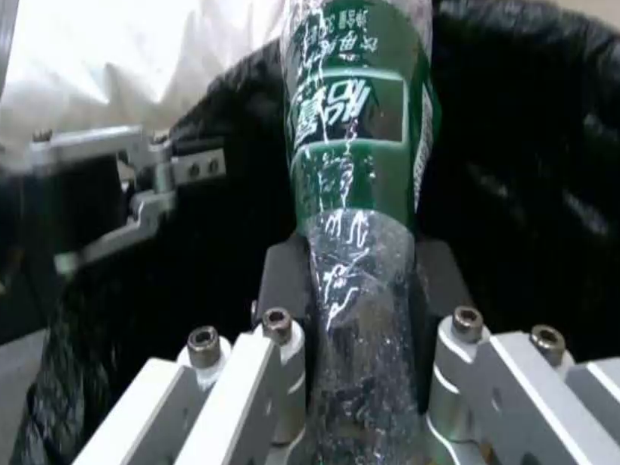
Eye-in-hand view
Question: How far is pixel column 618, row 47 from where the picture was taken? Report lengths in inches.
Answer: Roughly 5.2 in from the viewpoint.

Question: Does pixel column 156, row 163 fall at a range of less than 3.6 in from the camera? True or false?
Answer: False

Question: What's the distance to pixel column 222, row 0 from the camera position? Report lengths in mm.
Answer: Roughly 438 mm from the viewpoint.

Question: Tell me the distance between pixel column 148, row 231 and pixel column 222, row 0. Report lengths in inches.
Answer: Roughly 13.4 in.

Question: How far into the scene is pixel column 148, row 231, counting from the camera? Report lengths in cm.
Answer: About 16.7 cm.

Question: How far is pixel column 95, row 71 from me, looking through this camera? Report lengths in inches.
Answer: Around 15.5 in.

